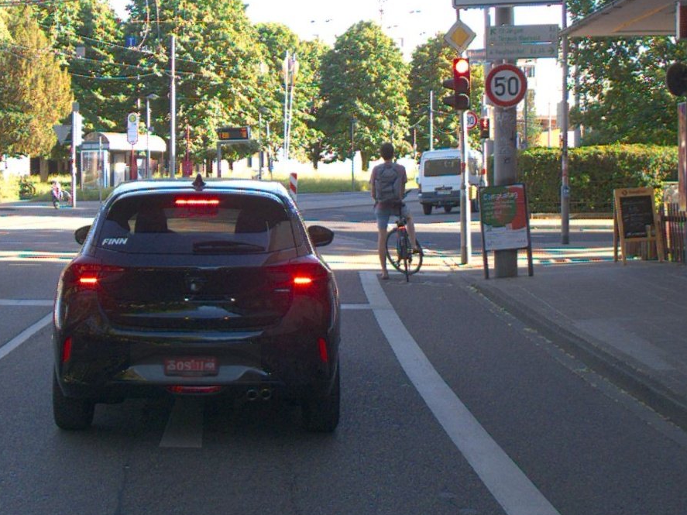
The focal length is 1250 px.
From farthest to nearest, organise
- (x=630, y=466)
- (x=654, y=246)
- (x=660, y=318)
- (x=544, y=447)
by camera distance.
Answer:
(x=654, y=246) > (x=660, y=318) > (x=544, y=447) > (x=630, y=466)

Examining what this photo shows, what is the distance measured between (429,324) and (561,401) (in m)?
4.18

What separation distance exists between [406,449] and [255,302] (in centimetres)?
116

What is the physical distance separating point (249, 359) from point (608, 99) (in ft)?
121

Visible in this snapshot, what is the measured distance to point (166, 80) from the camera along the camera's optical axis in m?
73.2

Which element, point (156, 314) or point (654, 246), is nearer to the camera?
point (156, 314)

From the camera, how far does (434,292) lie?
52.4 ft

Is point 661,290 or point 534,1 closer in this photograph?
point 661,290

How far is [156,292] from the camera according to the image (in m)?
6.96

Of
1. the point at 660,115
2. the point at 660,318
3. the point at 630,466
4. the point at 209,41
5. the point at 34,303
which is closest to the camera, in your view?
the point at 630,466

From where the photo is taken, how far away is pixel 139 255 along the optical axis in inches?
276

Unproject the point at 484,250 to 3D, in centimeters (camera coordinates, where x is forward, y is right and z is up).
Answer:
(2421, 268, 14)

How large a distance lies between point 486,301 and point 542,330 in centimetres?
267

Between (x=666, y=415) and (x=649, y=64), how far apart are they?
36.2m

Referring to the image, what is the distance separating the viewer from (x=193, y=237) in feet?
22.8

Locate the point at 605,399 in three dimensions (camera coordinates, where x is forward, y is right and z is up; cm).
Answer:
(873, 177, -92)

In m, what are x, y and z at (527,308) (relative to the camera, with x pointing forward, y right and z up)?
(13.24, 1.91, -0.50)

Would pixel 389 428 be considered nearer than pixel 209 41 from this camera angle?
Yes

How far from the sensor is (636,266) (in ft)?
58.7

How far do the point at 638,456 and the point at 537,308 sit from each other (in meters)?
6.21

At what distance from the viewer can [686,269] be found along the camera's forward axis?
1689cm

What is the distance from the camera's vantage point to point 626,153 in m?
37.2

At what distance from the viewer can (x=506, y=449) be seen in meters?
7.20
